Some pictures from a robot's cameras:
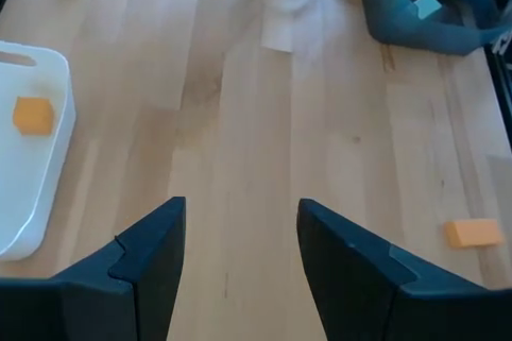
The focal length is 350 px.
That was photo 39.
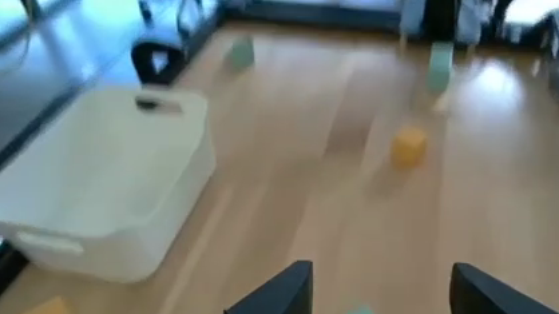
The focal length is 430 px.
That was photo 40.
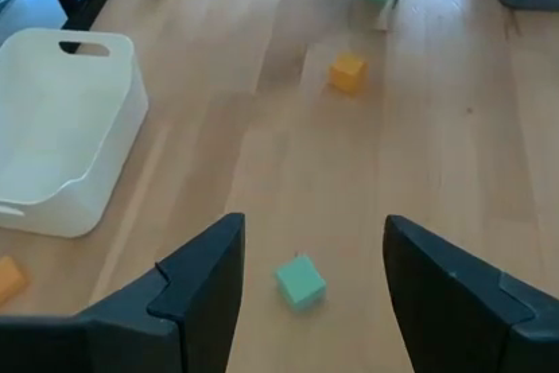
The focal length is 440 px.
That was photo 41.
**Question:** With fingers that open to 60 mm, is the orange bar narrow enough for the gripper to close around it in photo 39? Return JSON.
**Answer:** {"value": true}

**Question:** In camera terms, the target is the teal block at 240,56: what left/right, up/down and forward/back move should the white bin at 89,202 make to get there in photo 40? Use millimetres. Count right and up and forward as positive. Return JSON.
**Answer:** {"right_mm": 119, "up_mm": 224, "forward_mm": 191}

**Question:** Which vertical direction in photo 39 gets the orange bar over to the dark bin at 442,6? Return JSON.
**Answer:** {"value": "up"}

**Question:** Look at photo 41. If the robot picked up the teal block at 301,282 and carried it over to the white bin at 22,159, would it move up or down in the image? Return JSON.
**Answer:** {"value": "up"}

